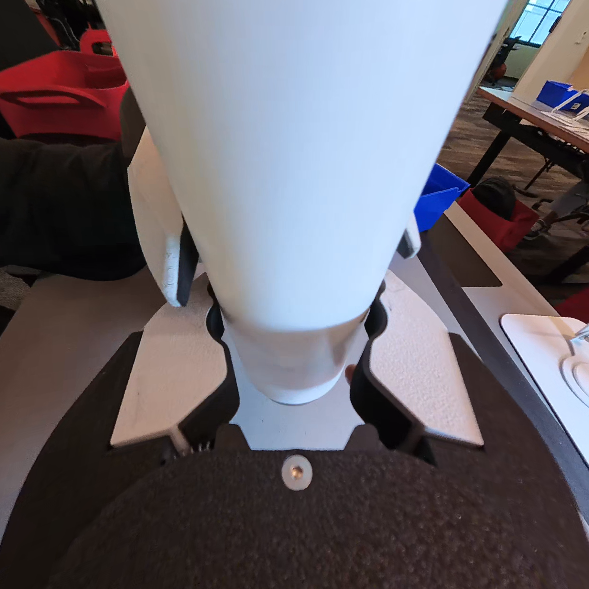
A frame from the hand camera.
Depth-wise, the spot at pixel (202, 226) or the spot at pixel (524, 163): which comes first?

That would be the spot at pixel (202, 226).

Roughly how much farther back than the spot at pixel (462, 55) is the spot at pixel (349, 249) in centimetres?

The spot at pixel (349, 249) is 2.6 centimeters farther back.

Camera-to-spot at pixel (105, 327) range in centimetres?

The depth is 29.9 centimeters.

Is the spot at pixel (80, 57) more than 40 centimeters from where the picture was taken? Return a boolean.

true

